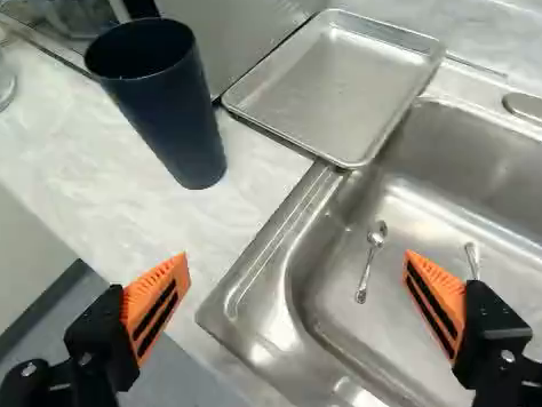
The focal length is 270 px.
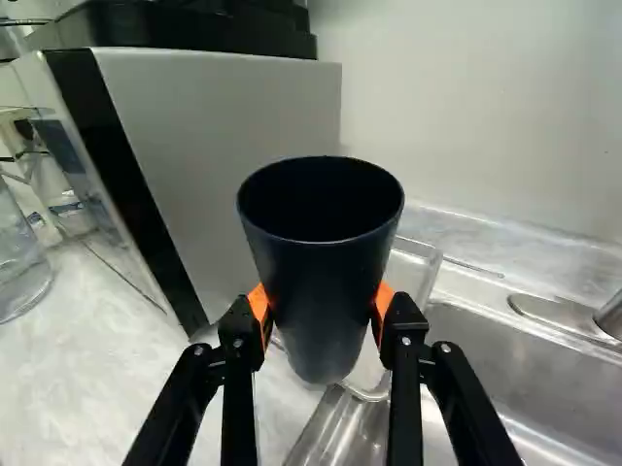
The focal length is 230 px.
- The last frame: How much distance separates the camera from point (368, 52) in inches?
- 15.7 inches
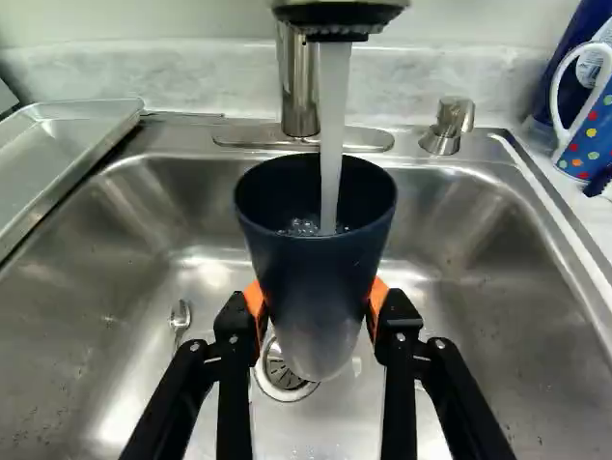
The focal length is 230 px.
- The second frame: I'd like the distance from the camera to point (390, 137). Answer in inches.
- 17.7 inches
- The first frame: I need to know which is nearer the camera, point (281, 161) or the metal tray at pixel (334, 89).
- point (281, 161)
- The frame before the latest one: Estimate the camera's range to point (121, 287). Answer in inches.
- 16.0 inches
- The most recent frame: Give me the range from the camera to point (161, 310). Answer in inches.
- 15.1 inches
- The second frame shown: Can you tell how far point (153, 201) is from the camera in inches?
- 7.9 inches
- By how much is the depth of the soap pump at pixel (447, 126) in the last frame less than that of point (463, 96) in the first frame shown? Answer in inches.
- 4.4 inches
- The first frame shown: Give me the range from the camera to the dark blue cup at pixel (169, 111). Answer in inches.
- 9.4 inches
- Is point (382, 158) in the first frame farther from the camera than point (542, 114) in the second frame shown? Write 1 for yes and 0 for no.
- 1
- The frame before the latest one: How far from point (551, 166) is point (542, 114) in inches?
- 3.2 inches
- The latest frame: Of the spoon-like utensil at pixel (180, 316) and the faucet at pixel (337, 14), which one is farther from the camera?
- the spoon-like utensil
